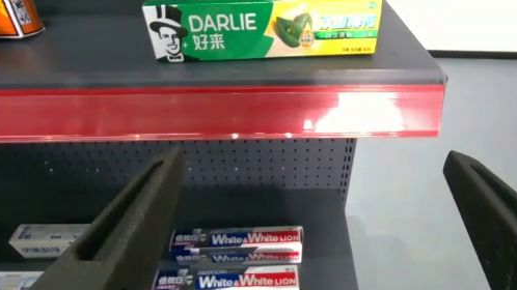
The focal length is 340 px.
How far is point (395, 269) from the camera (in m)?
1.091
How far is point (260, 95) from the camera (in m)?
0.258
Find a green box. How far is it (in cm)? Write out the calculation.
Pixel: (261, 27)
Opposite edges: (148, 27), (380, 23)
Size in pixels = sqrt((380 - 148)^2 + (27 - 23)^2) = 232 px
True size ≈ 18.6 cm
Distance from the camera = focal length * true size / size in pixels = 340 * 18.6 / 232 = 27.3 cm
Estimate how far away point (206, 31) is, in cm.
27.1
